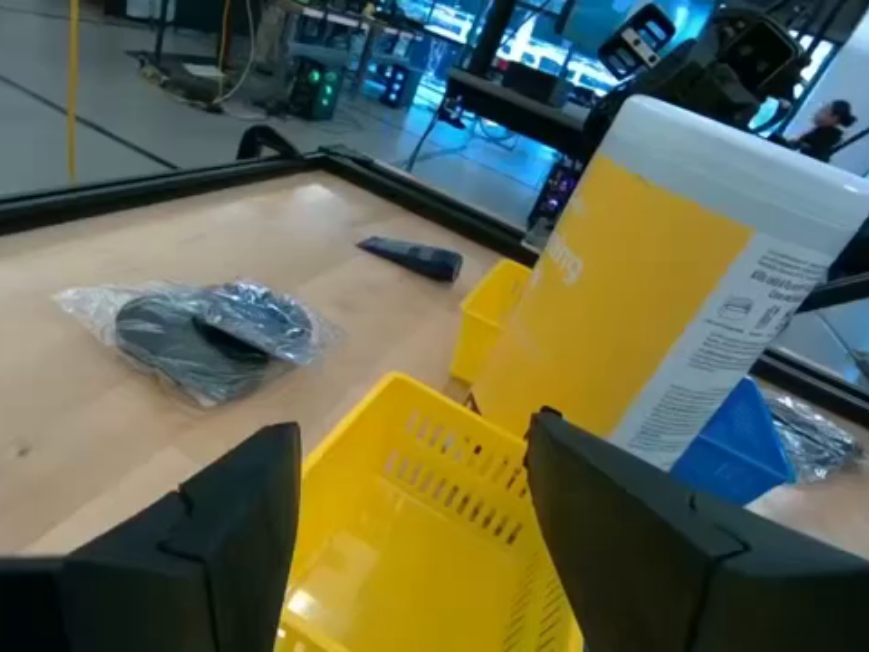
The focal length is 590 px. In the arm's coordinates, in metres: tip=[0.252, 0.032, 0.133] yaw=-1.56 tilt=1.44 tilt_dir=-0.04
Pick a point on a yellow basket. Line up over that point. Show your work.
Yellow basket: pixel (420, 567)
Where the gripper would land: below the picture
Gap right in the picture ≈ 0.071 m
Gap up in the picture ≈ 0.100 m
Picture right, in the arm's axes = (cos(yaw), sin(yaw)) = (cos(-1.56), sin(-1.56)) = (0.011, -1.000)
Picture up, in the arm's axes = (-sin(yaw), cos(yaw)) = (1.000, 0.011)
Move = gap right · picture right + gap up · picture up = 0.071 · (0.011, -1.000) + 0.100 · (1.000, 0.011) = (0.101, -0.070) m
New position = tip + move = (0.252, 0.032) + (0.101, -0.070) = (0.353, -0.038) m
Distance to move = √(0.101² + (-0.070)²) = 0.123 m
Lined up to begin with (within 0.02 m)? 0.123 ≥ 0.02, so no
